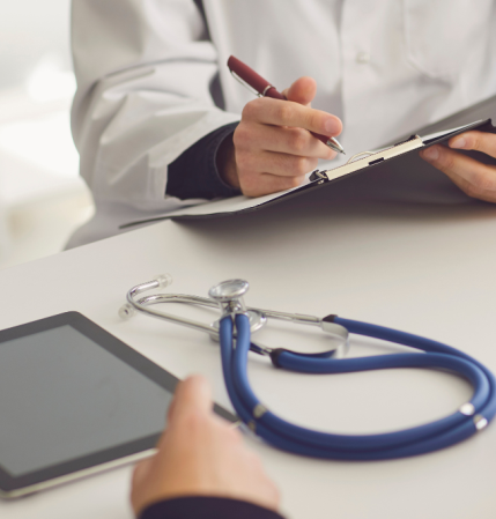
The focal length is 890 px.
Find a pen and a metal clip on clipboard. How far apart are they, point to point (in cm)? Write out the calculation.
Pen: pixel (269, 91), depth ≈ 83.6 cm
Metal clip on clipboard: pixel (367, 160), depth ≈ 68.7 cm
Difference across the image ≈ 10.8 cm
Depth difference = 83.6 - 68.7 = 14.9 cm
Distance = √(difference across the image² + depth difference²) = √(10.8² + 14.9²) = 18.4 cm
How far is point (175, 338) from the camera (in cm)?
63.1
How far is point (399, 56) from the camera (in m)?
1.073
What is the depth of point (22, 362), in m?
0.613
